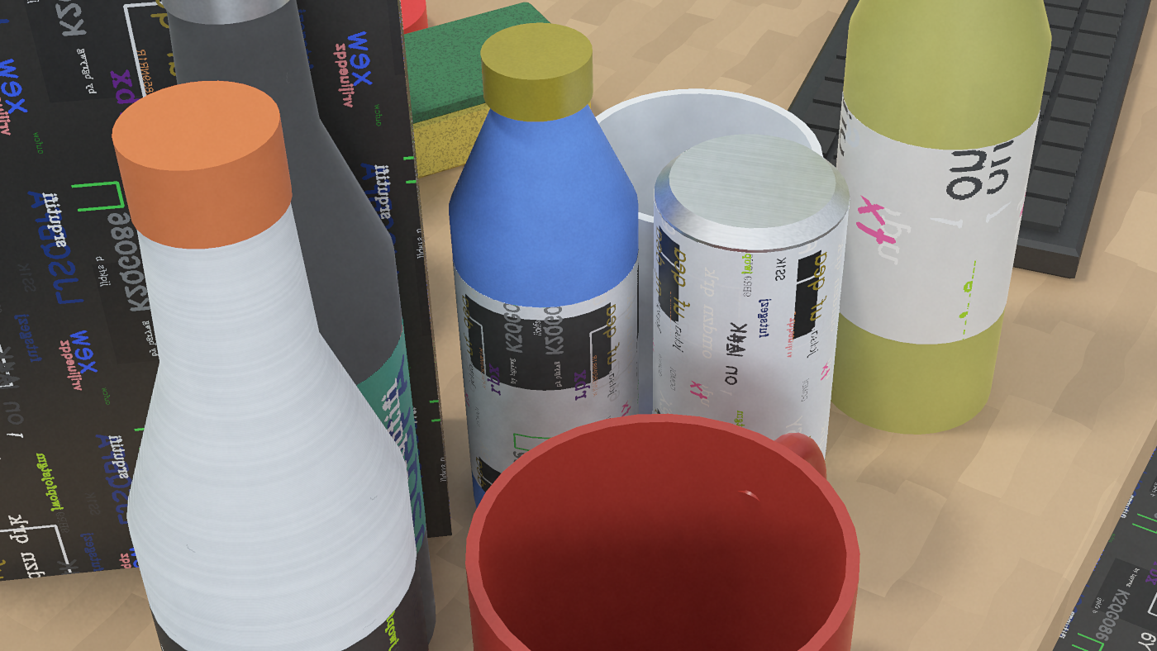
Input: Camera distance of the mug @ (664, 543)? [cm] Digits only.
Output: 44.4
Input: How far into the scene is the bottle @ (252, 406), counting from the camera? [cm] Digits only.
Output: 32.8
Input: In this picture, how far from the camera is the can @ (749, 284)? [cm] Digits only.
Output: 44.8
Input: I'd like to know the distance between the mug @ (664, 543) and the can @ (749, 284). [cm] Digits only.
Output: 7.2
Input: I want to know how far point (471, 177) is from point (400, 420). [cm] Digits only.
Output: 7.2
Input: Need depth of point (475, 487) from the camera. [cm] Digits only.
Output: 54.5
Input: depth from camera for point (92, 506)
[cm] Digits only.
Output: 51.6
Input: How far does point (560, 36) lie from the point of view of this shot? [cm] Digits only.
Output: 45.9
